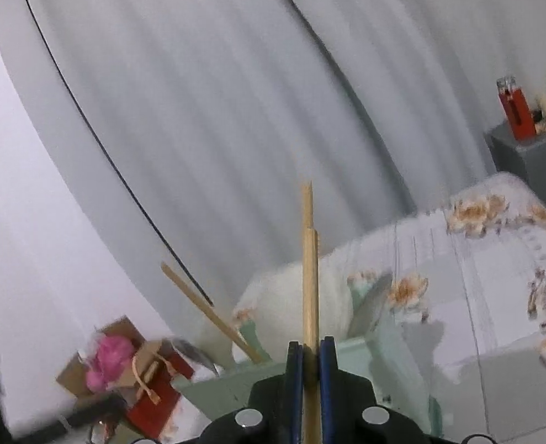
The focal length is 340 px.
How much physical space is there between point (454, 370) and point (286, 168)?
99.2 centimetres

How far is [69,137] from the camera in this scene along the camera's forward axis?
47.69 inches

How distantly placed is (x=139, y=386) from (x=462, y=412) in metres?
1.175

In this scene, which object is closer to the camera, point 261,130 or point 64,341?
point 261,130

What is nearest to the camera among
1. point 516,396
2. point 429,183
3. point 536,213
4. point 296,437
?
point 296,437

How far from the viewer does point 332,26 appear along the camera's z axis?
85.0 centimetres

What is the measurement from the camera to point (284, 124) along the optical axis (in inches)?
43.86

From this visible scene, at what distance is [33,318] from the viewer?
50.77 inches

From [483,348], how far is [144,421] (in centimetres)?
122.1

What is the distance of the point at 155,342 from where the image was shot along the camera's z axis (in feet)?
4.201

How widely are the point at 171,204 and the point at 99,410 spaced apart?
4.131 feet

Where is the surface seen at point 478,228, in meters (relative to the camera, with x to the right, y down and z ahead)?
(0.307, 0.001, 0.445)

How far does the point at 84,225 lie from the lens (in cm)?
117.9

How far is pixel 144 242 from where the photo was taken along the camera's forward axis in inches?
53.75

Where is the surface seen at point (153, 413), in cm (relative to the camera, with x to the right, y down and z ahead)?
(-47.0, 69.7, 107.4)

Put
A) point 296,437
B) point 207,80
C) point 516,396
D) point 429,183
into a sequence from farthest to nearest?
point 207,80, point 429,183, point 516,396, point 296,437

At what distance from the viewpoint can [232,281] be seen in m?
1.467

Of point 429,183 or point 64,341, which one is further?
point 64,341

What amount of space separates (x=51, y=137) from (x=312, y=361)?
56.13 inches

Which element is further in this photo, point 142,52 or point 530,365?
point 142,52

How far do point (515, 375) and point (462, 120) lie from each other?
92.8 centimetres

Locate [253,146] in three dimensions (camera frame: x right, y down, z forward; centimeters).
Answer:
(-7.3, -27.2, 119.5)

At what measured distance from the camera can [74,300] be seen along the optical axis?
1.367 metres
